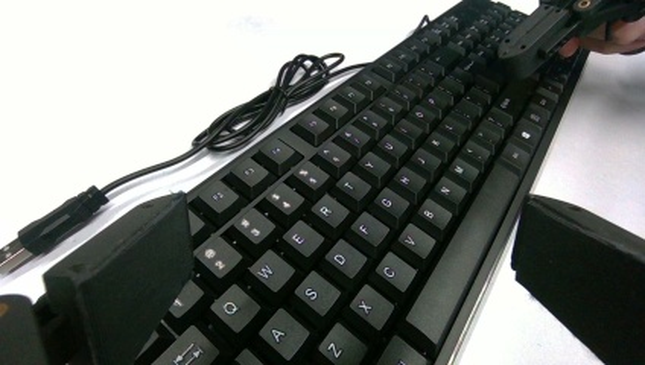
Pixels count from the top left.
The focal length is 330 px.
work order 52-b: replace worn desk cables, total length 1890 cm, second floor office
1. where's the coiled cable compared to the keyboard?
the coiled cable is lying on the white surface next to the keyboard, along its back edge.
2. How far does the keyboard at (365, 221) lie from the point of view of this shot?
About 15.0 centimeters.
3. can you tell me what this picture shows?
a black wired keyboard lies on a white surface between dark gripper jaws, with another dark gripper and part of a hand at the far end.
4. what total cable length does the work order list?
1890 cm
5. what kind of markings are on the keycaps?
white letters, numbers and symbols
